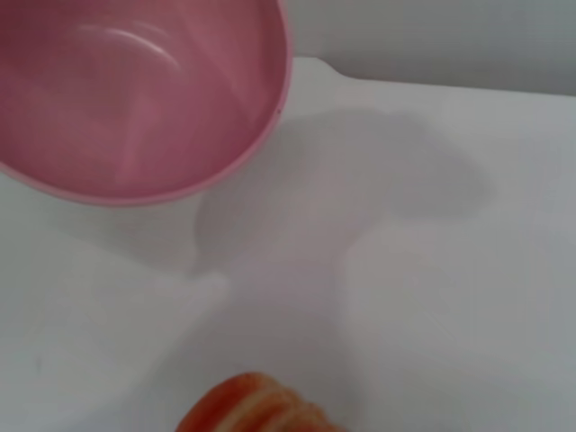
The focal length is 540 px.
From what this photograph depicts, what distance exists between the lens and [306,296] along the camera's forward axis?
31.7 cm

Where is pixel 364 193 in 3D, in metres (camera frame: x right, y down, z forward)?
(0.046, -0.016, 0.354)

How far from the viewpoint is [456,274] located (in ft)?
1.014

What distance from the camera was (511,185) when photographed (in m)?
0.337

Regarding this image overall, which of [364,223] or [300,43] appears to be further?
[300,43]

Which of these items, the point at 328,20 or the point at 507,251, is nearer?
the point at 507,251

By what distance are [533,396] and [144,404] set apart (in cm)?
19.6

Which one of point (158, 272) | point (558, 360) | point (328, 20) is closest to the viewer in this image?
point (558, 360)

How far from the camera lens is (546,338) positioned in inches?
10.93

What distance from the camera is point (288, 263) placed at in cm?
33.1

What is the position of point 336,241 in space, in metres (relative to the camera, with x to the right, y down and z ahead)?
(0.026, 0.015, 0.336)

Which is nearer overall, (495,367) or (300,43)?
(495,367)

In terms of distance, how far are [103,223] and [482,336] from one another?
247mm

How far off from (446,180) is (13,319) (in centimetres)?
28.1

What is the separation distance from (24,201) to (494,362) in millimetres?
326

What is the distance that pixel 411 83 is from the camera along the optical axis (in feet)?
1.418

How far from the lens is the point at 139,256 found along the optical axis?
1.141 feet

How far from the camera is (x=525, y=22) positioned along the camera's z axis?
351 millimetres

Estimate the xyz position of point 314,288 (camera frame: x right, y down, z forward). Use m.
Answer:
(0.012, 0.042, 0.319)

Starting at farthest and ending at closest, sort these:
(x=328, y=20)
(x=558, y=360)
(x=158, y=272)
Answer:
(x=328, y=20)
(x=158, y=272)
(x=558, y=360)

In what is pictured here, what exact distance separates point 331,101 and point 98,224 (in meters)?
0.189

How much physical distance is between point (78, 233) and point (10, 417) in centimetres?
12.0

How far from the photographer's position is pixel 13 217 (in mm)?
383
